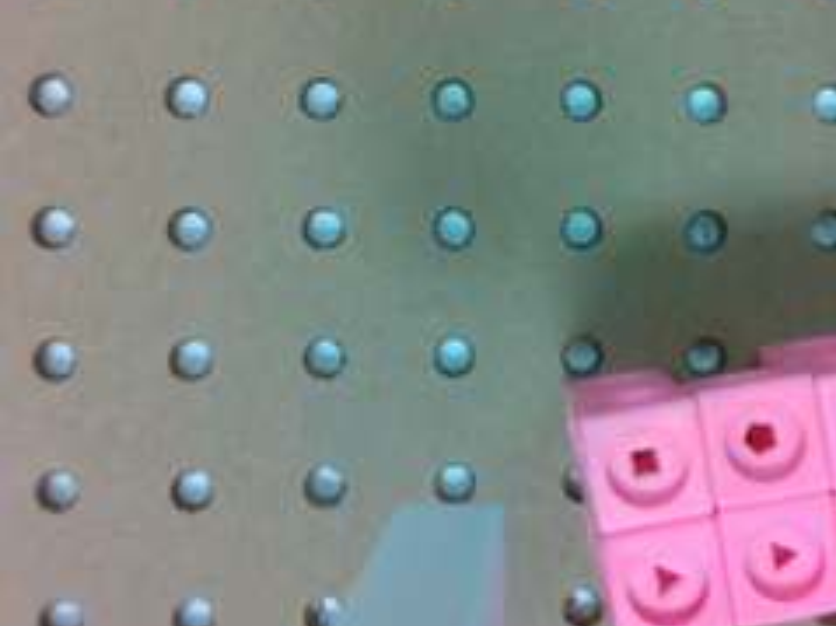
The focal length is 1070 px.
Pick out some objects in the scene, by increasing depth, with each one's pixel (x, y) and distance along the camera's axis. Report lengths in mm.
1. pink plastic block: [638, 442]; 175 mm
2. pink plastic block: [764, 438]; 182 mm

